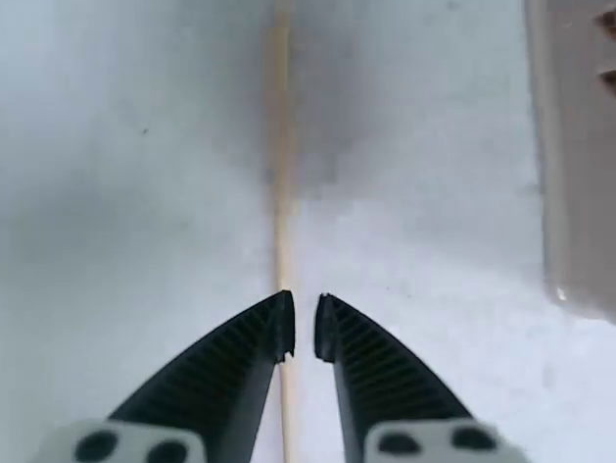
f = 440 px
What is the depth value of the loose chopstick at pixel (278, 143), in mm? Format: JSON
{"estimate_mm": 153}
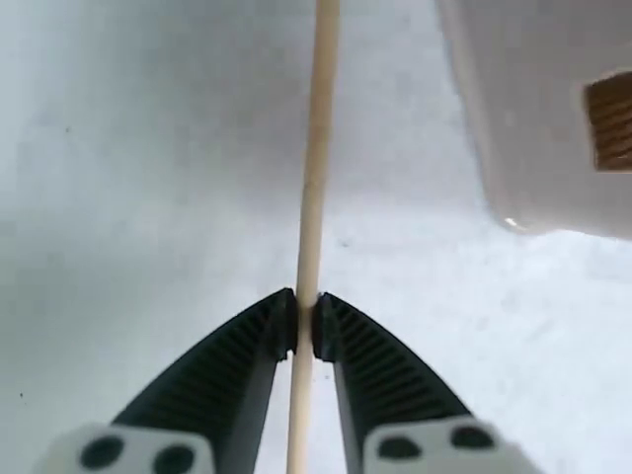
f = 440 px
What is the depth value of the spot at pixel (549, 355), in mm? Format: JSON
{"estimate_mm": 185}
